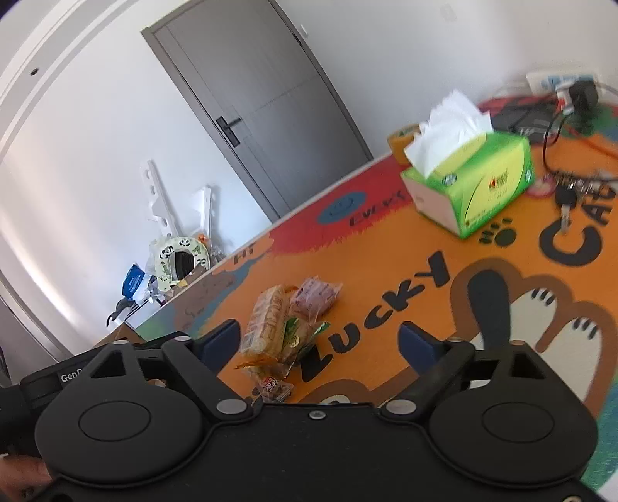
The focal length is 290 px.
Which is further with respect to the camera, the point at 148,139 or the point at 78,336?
the point at 78,336

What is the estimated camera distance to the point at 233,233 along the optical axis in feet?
6.483

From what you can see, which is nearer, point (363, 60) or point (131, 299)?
point (363, 60)

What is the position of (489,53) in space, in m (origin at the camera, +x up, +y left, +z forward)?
(0.509, -0.436, 0.499)

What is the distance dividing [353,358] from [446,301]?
9.2 cm

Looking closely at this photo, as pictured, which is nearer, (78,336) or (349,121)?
(349,121)

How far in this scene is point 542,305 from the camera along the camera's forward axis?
6.42 inches

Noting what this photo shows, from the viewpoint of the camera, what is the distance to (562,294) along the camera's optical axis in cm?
15.7

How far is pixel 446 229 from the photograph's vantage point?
0.961 feet

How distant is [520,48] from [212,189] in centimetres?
183.1

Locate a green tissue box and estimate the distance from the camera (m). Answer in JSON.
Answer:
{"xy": [469, 181], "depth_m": 0.234}

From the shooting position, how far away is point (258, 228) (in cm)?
200.7

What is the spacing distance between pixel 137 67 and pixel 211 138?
2.583ft

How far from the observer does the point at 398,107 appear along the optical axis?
1167 mm

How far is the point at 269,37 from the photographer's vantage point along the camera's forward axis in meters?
1.485

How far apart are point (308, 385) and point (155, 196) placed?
6.127 feet

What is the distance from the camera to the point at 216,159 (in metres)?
1.749

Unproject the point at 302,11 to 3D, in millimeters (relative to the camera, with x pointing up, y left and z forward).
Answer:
(1385, 83, 1210)
